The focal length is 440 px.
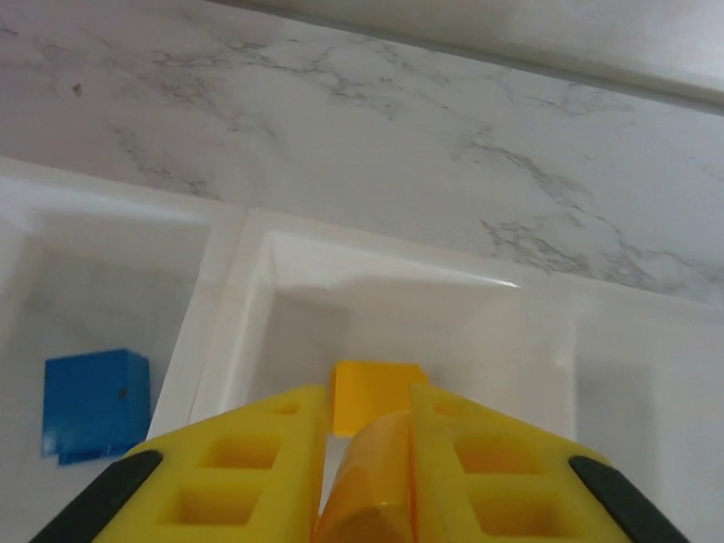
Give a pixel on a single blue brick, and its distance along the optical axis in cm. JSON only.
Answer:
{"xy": [96, 403], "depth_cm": 17.8}

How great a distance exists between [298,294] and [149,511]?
0.578 feet

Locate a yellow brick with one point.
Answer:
(363, 485)

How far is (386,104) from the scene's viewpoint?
291 mm

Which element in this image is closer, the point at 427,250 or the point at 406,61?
the point at 427,250

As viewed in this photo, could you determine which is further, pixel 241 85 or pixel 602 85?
pixel 602 85

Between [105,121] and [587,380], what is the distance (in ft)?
1.03

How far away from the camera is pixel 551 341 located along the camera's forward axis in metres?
0.17

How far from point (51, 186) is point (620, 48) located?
369 millimetres

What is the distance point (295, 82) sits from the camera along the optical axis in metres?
0.29

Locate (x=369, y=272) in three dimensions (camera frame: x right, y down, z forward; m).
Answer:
(0.004, 0.001, 0.183)

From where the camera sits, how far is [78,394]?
0.585 feet

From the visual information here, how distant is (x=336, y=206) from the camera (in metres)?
0.26

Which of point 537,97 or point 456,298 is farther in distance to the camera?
point 537,97

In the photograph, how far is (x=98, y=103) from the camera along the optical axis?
263 mm

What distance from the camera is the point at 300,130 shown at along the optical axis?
27.6cm

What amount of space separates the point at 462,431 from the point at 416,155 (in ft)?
0.76

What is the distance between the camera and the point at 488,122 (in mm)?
298

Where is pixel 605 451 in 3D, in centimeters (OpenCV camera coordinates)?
(13.0, 9.7, 23.3)
